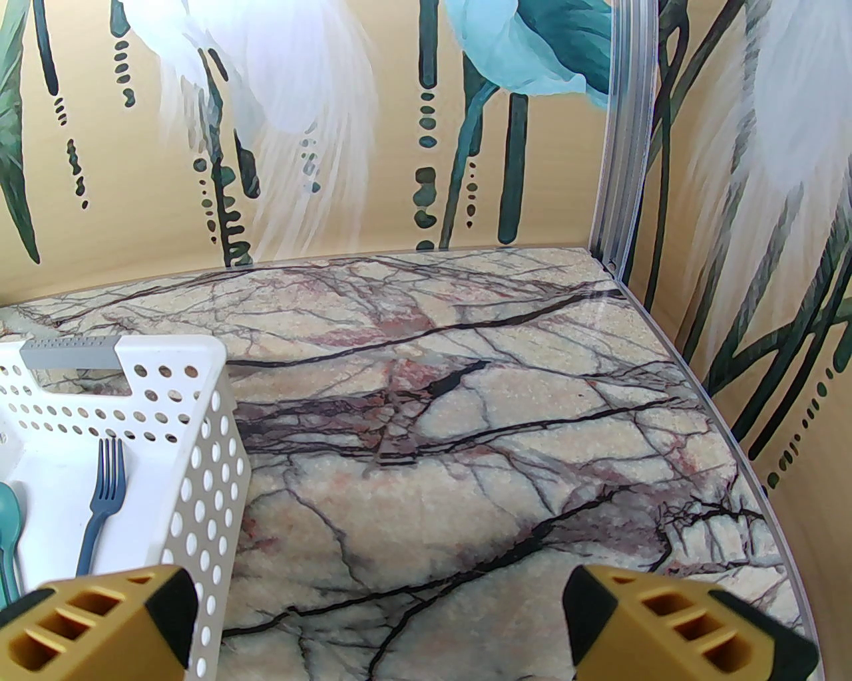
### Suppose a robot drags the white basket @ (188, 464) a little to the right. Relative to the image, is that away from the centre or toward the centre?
Toward the centre.

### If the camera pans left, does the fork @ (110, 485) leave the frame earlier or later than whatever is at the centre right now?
Later.

